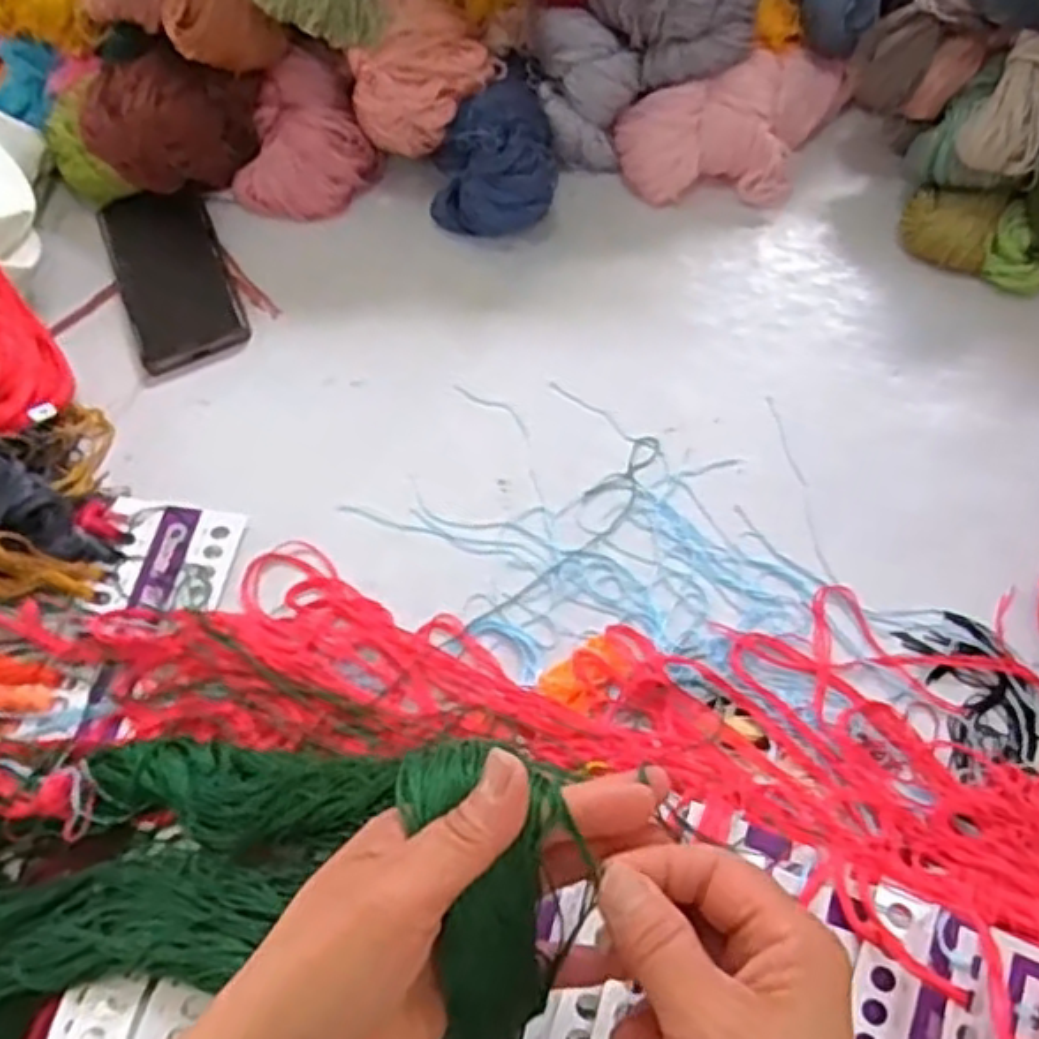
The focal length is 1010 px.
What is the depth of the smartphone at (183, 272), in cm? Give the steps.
Opposite edges: (138, 192), (198, 361)
Actual span across the line of sight ≈ 12.9 cm
Apparent span = √((198 - 138)² + (361 - 192)²) = 179 px
Depth = focal length · actual span / apparent span = 1010 · 12.9 / 179 = 72.8 cm
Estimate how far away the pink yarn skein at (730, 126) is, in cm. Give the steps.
Opposite edges: (616, 122), (828, 121)
Actual span across the line of sight ≈ 15.3 cm
Apparent span = √((828 - 616)² + (122 - 121)²) = 212 px
Depth = focal length · actual span / apparent span = 1010 · 15.3 / 212 = 72.9 cm
